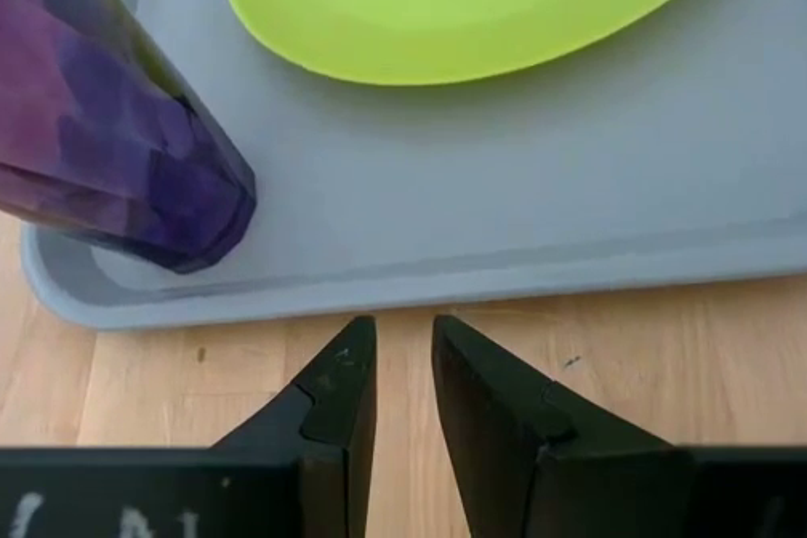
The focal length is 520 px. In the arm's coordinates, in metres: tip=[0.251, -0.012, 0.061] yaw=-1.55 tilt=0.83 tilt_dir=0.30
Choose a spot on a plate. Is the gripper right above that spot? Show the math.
Plate: at (373, 23)
Spot straight below the gripper: (453, 400)
Gap right in the image ≈ -0.021 m
Gap up in the image ≈ 0.164 m
Image right, in the arm's axes = (cos(yaw), sin(yaw)) = (cos(-1.55), sin(-1.55)) = (0.021, -1.000)
Image up, in the arm's axes = (-sin(yaw), cos(yaw)) = (1.000, 0.021)
Move = gap right · image right + gap up · image up = -0.021 · (0.021, -1.000) + 0.164 · (1.000, 0.021) = (0.164, 0.024) m
New position = tip + move = (0.251, -0.012) + (0.164, 0.024) = (0.415, 0.012) m
Length of the move = √(0.164² + 0.024²) = 0.166 m
Lined up (within 0.02 m)? 0.166 ≥ 0.02, so no
